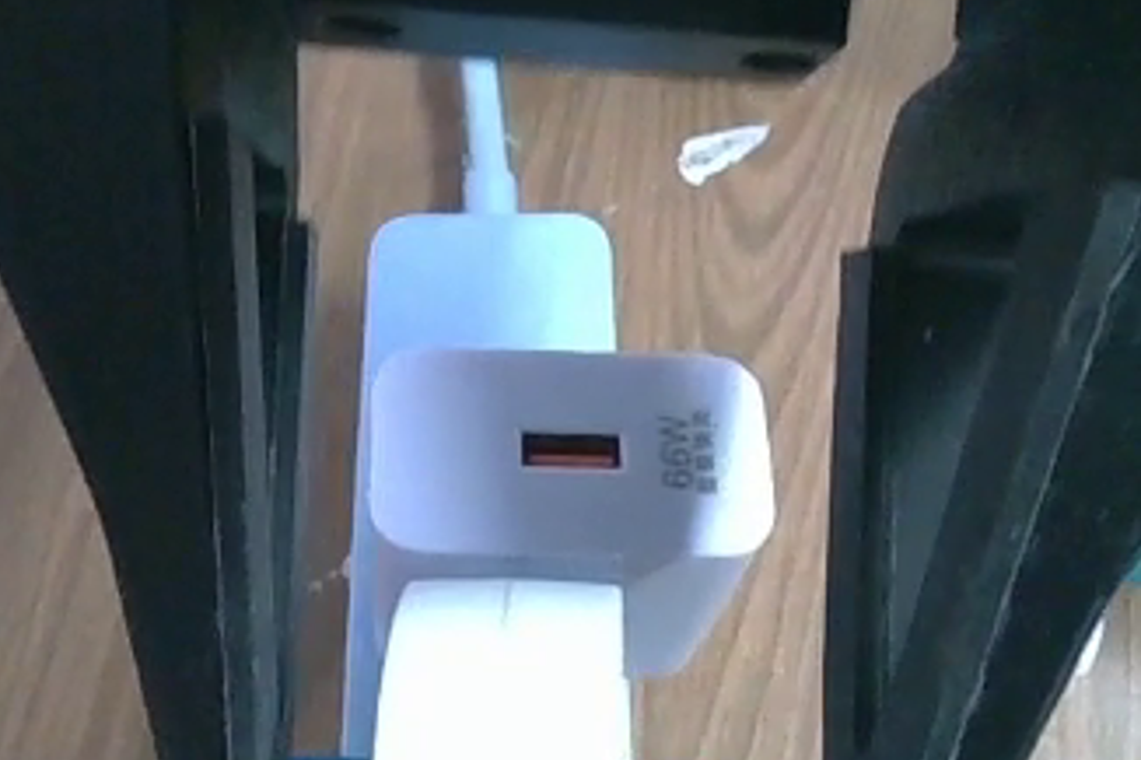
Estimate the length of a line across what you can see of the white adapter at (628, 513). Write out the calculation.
Physical span: about 4.8 cm
Endpoints: (368, 507), (770, 517)
Span in the image = sqrt((770 - 368)^2 + (517 - 507)^2) = 402 px
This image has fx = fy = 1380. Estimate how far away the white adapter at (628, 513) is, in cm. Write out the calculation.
Distance = focal length * physical span / span in the image = 1380 * 4.8 / 402 = 16.5 cm
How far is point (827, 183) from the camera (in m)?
0.285
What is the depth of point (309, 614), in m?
0.246
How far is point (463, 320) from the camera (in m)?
0.236
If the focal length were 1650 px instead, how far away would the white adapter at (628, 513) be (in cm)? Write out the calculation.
Distance = focal length * physical span / span in the image = 1650 * 4.8 / 402 = 19.7 cm
